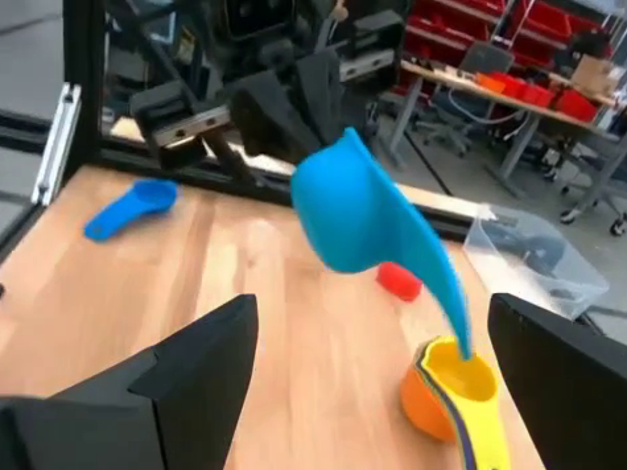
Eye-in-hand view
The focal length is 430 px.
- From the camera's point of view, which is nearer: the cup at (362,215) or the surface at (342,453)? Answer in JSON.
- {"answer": "cup at (362,215)"}
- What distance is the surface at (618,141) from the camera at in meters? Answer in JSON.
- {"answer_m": 3.09}
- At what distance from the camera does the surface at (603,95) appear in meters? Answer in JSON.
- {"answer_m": 3.06}
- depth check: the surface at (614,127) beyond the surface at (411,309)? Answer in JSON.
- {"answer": true}
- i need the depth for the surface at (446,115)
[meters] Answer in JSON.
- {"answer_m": 3.60}
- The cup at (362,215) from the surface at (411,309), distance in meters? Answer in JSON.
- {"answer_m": 0.37}
